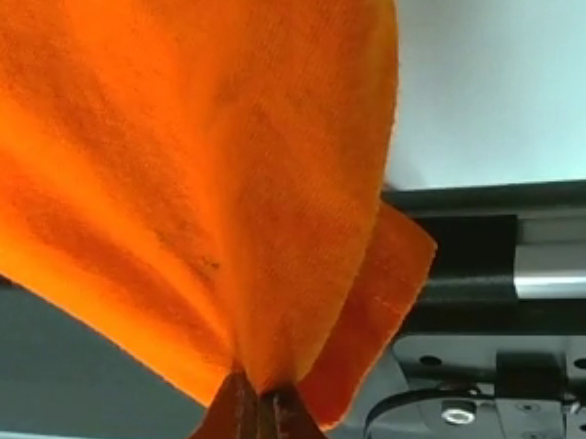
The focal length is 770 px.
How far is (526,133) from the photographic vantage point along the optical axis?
182 millimetres

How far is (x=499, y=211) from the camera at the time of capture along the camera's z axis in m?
0.202

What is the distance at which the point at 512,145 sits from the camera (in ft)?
0.607

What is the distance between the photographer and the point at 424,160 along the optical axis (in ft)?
0.638

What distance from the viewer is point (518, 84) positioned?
6.70 inches

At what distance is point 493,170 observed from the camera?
0.193 metres
